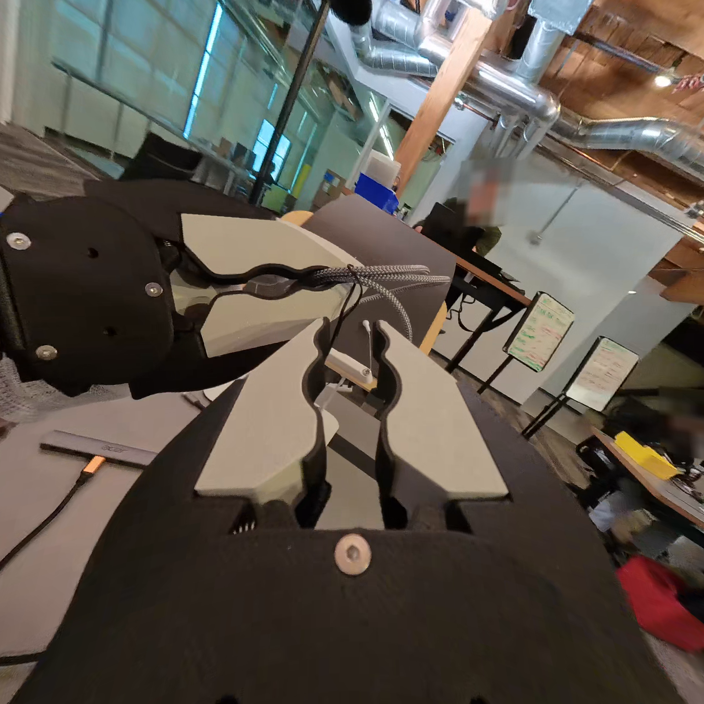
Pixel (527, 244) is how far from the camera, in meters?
About 4.01 m
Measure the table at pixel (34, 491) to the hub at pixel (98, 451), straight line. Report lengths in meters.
About 0.06 m
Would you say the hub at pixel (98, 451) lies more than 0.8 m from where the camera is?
No
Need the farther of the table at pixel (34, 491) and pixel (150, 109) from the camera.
Pixel (150, 109)
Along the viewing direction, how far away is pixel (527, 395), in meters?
About 4.49 m
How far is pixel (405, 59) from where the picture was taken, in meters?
About 2.92 m
